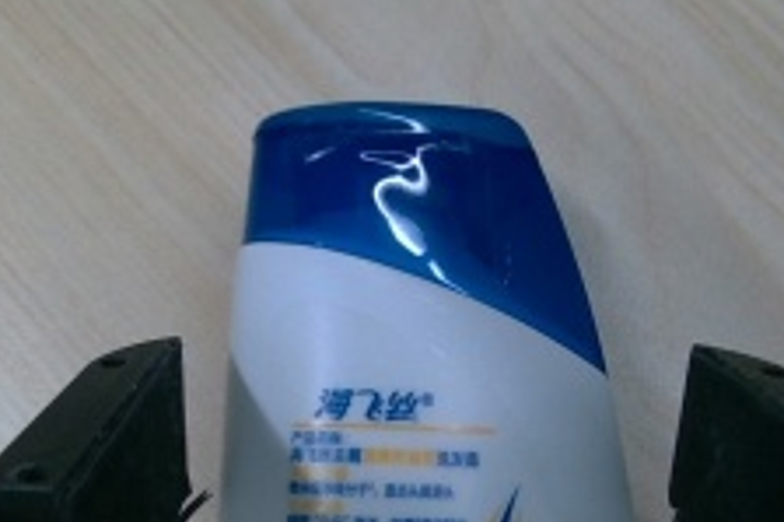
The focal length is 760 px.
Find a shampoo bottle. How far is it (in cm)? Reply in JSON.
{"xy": [421, 478], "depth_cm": 9.5}
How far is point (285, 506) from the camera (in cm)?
9.5
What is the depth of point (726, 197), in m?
0.14
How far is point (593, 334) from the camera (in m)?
0.11
